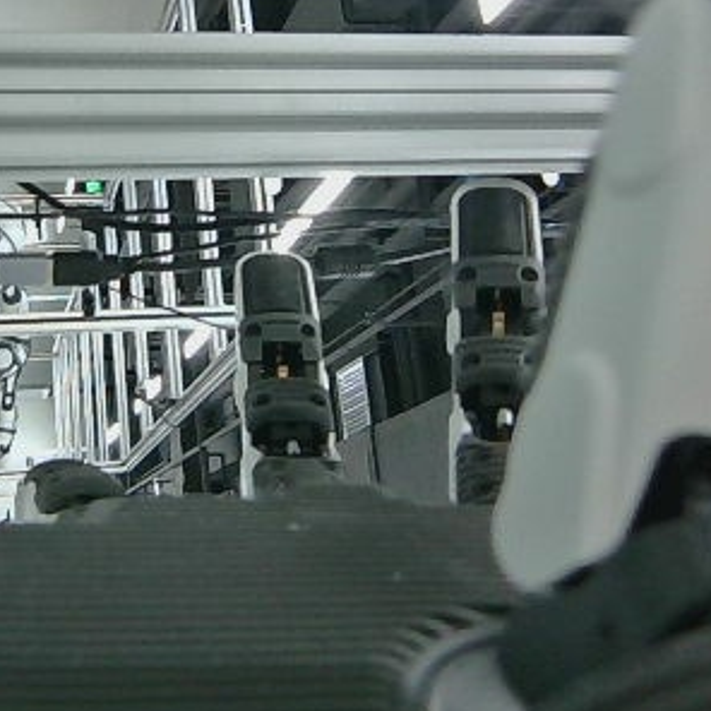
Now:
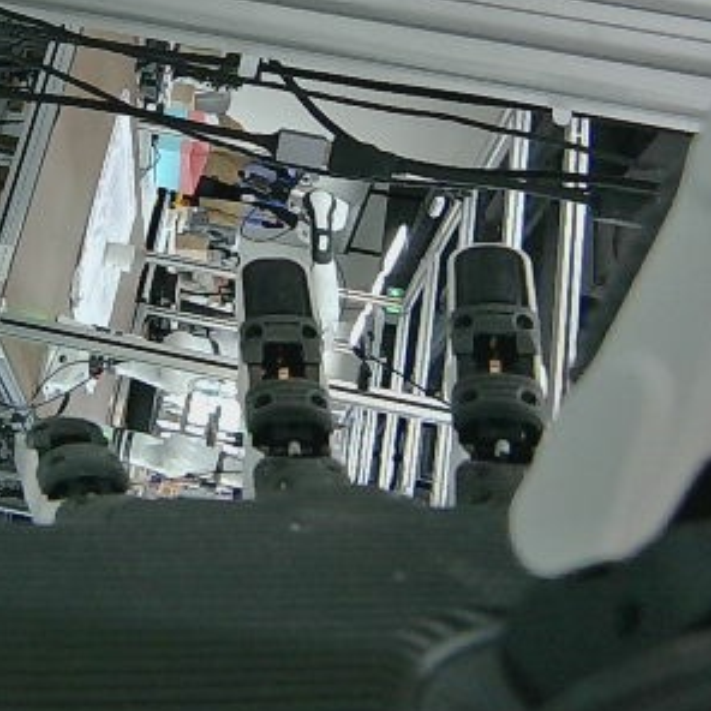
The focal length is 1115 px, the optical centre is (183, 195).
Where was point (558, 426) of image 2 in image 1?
on the gripper
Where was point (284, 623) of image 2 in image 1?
on the gripper
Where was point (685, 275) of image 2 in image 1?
on the gripper
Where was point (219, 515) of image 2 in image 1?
on the gripper
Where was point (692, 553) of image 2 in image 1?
on the gripper
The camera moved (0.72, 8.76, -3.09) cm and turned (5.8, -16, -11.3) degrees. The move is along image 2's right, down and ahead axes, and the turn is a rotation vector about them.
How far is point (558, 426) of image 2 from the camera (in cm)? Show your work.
In image 1: it moves with the camera, so can't triangulate
Depth ≈ 9.2 cm
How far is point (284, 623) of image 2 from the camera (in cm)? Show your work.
In image 1: it moves with the camera, so can't triangulate
Depth ≈ 8.5 cm
